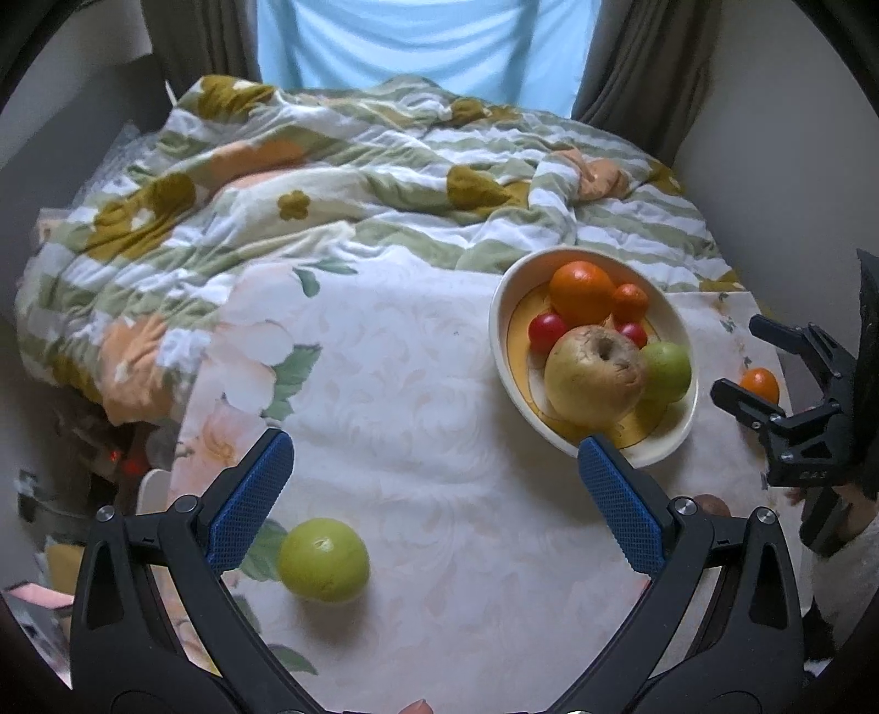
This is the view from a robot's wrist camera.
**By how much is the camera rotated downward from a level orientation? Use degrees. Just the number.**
62

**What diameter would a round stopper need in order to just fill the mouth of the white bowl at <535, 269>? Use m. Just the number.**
0.188

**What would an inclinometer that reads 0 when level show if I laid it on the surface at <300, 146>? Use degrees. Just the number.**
70

